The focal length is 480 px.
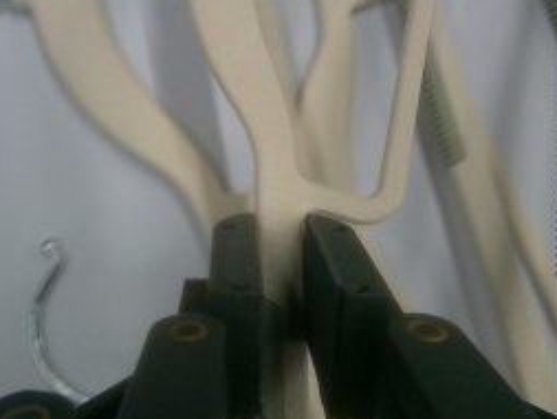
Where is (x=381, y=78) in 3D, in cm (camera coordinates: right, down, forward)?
(3.3, -4.3, 16.2)

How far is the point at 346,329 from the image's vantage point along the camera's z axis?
7.2cm

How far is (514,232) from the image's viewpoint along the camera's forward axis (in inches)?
6.40

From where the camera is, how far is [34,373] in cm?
12.5

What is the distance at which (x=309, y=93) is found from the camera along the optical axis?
0.15 meters

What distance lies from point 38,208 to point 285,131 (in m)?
0.08

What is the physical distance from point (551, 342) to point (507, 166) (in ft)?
0.19

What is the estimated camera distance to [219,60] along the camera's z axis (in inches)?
3.97

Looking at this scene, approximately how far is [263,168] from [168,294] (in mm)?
58

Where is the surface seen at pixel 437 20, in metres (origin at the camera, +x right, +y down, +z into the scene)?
(0.053, -0.063, 0.168)

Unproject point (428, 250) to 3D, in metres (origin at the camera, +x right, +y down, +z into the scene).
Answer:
(0.047, 0.013, 0.156)

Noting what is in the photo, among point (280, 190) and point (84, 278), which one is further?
point (84, 278)

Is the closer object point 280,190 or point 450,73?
point 280,190

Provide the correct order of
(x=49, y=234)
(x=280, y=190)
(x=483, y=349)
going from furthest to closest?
(x=483, y=349) > (x=49, y=234) > (x=280, y=190)

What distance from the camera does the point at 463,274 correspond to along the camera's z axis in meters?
0.16

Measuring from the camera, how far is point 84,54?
14.1cm

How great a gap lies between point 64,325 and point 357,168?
100 millimetres

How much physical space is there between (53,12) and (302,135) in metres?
0.09

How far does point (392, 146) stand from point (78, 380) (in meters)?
0.11

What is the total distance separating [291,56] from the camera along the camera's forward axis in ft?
0.51

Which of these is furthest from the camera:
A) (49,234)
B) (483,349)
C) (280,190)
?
(483,349)

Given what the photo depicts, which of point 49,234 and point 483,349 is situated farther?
point 483,349

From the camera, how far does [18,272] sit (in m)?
0.13
